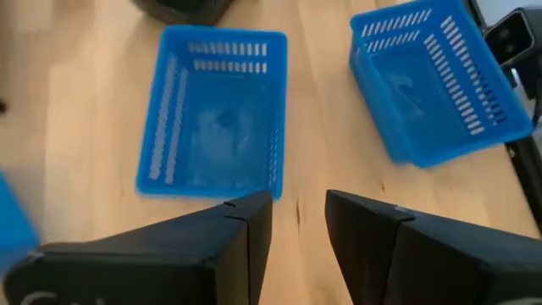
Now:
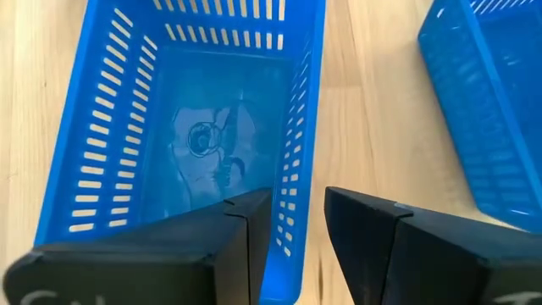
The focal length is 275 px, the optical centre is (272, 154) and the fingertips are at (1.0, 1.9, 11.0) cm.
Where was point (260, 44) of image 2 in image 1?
[252, 70]
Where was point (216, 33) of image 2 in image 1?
[225, 64]
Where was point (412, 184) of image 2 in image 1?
[353, 154]
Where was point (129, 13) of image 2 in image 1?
[177, 55]
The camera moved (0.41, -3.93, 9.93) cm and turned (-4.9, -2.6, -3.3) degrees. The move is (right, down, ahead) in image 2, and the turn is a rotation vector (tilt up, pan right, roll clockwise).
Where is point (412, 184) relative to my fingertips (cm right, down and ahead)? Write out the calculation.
Same point in image 1: (353, 154)
Lens distortion: small
Corrected for the turn = (353, 154) rotated by (4.9, 2.6, 3.3) degrees = (368, 135)
Parallax in y = 135 − 184 = -49 px
Pixels from centre = 135 − 154 = -19 px
Depth = (focal length × move down − pixels from centre × move ahead) / parallax = (275 × (-3.93) − (-19) × 9.93) / (-49) = (-1080.75 − (-188.67)) / (-49) = -892.08 / (-49) = 18.2 cm
Right of the camera = (x − centre x) × depth / focal length = (412 − 272) × 18.2 / 275 = 9.3 cm
Down from the camera = (y − centre y) × depth / focal length = (184 − 154) × 18.2 / 275 = 2.0 cm
From the fingertips = (right, down, depth) − fingertips = (9.3, 2.0, 18.2) − (1.0, 1.9, 11.0) = (8.3, 0.1, 7.2) cm
Between the fingers? no
